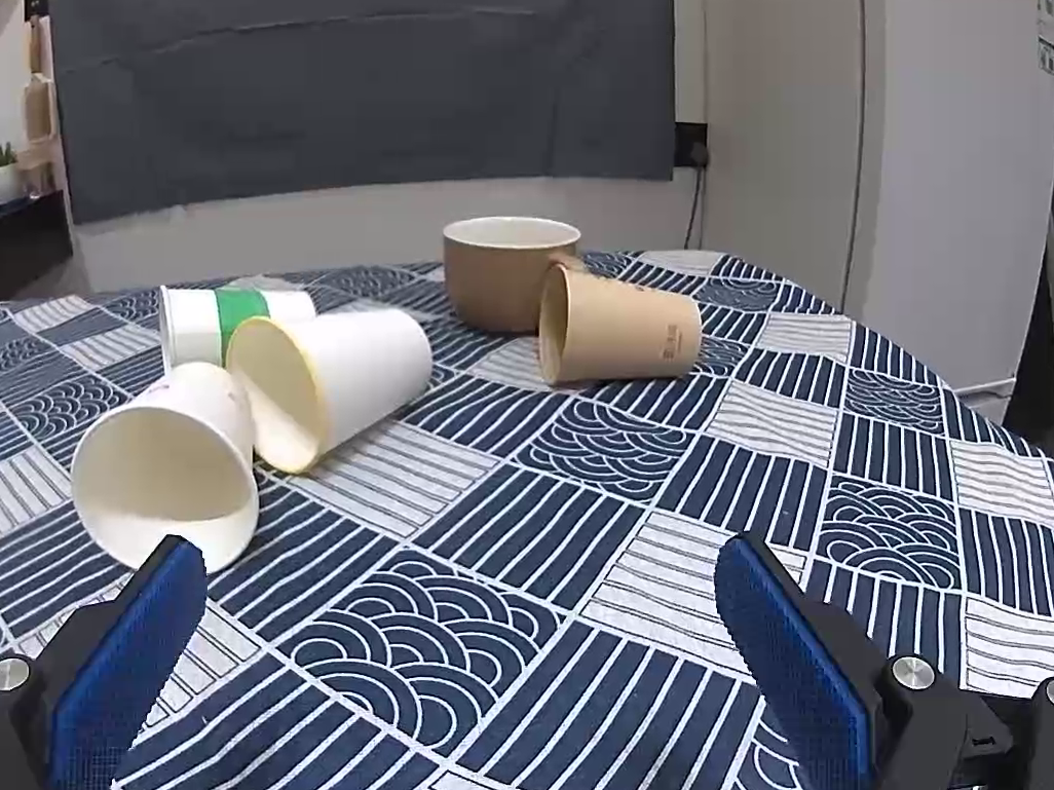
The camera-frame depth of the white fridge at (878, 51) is 60 cm.
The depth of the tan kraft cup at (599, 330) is 35 cm.
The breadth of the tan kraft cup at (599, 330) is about 6 cm.
